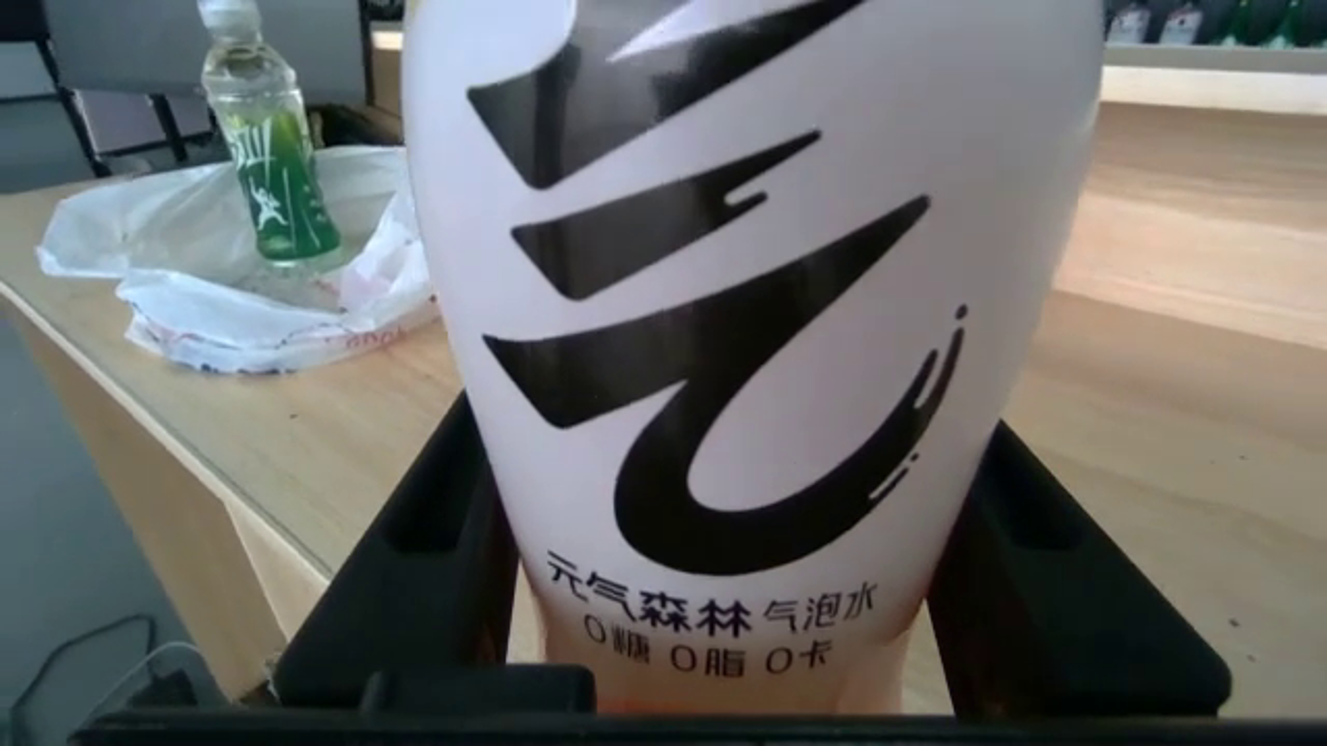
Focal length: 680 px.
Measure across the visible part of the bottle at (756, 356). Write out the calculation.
Actual size ≈ 5.9 cm
Edge pixels: (457, 356), (1019, 356)
Apparent size = 1019 - 457 = 562 px
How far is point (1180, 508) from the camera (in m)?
0.327
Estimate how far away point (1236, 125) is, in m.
0.420
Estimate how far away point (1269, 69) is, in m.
0.345
